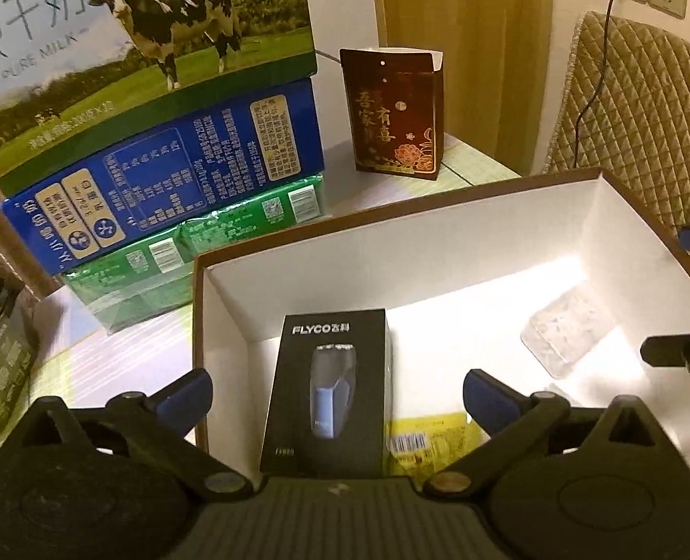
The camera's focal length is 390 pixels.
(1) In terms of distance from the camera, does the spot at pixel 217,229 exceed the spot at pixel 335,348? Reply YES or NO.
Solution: YES
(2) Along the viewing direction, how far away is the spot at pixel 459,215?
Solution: 27.4 cm
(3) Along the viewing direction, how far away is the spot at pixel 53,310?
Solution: 38.7 cm
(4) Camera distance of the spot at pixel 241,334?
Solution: 31.9 cm
